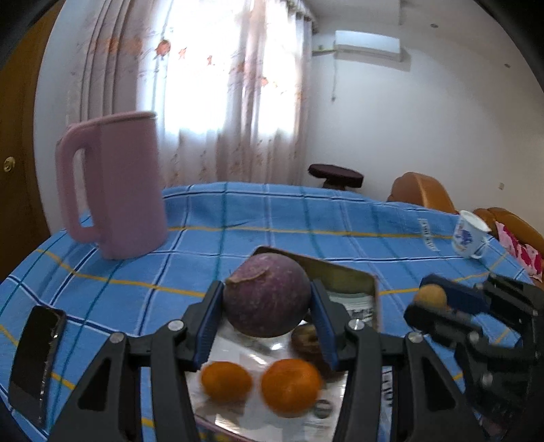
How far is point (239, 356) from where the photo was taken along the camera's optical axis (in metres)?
0.163

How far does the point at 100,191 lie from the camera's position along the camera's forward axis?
0.699 feet

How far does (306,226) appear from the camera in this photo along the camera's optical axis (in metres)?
0.382

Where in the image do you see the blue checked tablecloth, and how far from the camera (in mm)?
(306,217), 388 mm

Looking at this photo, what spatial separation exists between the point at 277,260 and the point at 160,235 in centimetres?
27.2

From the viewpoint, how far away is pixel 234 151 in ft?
4.277

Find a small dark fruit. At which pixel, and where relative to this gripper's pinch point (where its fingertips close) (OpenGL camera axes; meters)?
[306, 340], offset (0.035, -0.059, -0.031)

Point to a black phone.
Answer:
[37,360]

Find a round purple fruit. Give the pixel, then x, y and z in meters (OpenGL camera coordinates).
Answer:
(267, 294), at (0.001, -0.028, -0.092)

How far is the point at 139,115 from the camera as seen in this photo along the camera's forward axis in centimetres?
20.5

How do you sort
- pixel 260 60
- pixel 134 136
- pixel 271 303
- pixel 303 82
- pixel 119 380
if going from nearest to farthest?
pixel 119 380
pixel 271 303
pixel 134 136
pixel 260 60
pixel 303 82

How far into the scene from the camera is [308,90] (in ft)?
6.451

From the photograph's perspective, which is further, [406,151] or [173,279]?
[406,151]

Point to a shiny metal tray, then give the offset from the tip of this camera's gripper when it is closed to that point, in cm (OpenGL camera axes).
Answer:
[350, 289], offset (10.3, -3.5, -10.2)

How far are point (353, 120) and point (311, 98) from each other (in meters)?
0.593

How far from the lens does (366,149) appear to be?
2137 mm

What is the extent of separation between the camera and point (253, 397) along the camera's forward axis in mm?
128

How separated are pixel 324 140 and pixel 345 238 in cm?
233.8

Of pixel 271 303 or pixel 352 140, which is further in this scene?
pixel 352 140

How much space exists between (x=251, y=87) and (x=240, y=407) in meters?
1.627

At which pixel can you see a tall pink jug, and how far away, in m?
(115,187), 0.223 m

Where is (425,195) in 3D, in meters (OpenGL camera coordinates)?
(1.079, 0.249, -1.083)

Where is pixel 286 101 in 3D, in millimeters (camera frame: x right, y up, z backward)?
(202, 1315, -1789)
